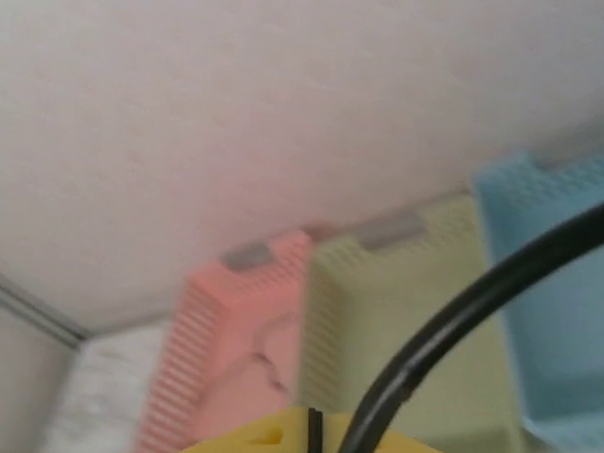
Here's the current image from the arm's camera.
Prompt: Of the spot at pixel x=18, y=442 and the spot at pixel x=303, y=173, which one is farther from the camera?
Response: The spot at pixel x=18, y=442.

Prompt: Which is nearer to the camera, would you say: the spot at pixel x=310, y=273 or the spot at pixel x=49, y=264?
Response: The spot at pixel x=310, y=273.

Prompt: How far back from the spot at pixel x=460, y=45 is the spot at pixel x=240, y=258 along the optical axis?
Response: 233 millimetres.

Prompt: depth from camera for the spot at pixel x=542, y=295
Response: 565 millimetres.

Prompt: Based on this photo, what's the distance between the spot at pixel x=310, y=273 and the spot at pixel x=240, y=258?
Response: 130 millimetres.

